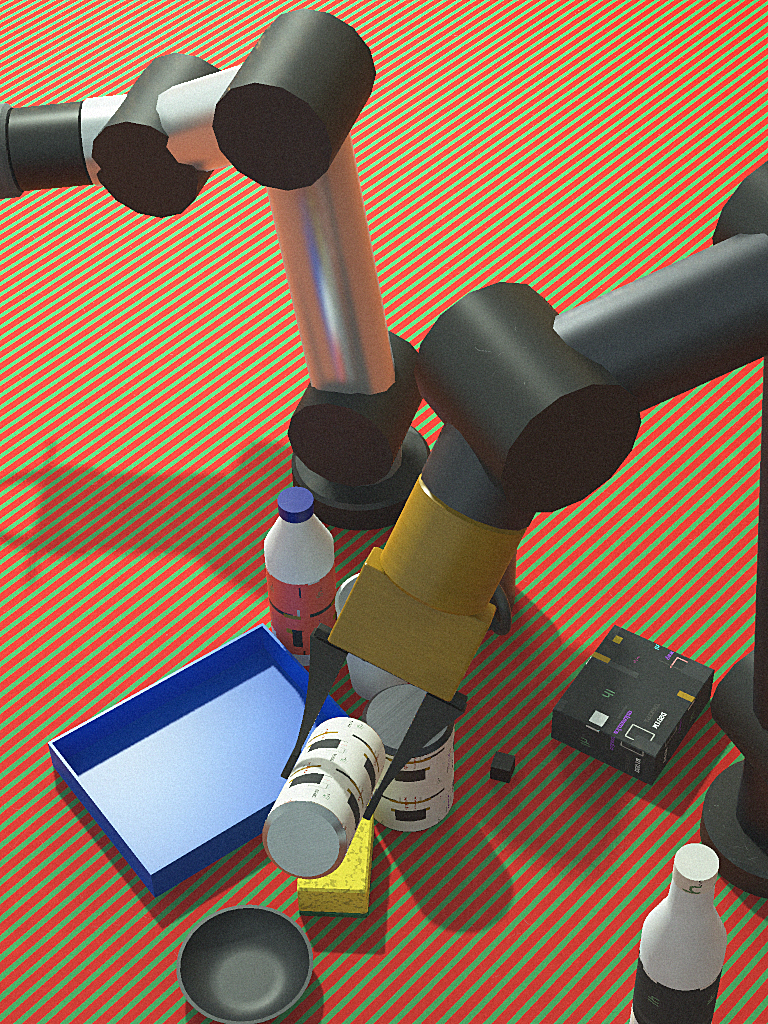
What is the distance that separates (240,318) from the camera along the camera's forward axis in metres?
2.10

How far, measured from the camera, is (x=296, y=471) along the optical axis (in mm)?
1899

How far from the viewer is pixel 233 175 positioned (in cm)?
227.7

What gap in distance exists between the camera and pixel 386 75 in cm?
240.8

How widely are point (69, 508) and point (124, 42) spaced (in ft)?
2.61

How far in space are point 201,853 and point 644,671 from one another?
16.00 inches

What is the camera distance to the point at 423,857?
163.7cm

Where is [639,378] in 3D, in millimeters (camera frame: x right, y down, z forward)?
(145, -76, 1143)

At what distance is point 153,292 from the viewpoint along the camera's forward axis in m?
2.14

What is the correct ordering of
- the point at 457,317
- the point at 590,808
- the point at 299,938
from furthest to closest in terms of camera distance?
the point at 590,808 → the point at 299,938 → the point at 457,317

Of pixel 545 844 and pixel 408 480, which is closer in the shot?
pixel 545 844

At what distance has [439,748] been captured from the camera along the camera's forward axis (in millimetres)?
1583

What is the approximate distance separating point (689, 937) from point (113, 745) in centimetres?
56.0

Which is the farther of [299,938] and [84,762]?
[84,762]

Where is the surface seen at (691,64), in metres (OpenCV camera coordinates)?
(0.369, -0.538, 2.412)

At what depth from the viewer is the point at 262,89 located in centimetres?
156.6

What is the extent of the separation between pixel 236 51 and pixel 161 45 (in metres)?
0.09
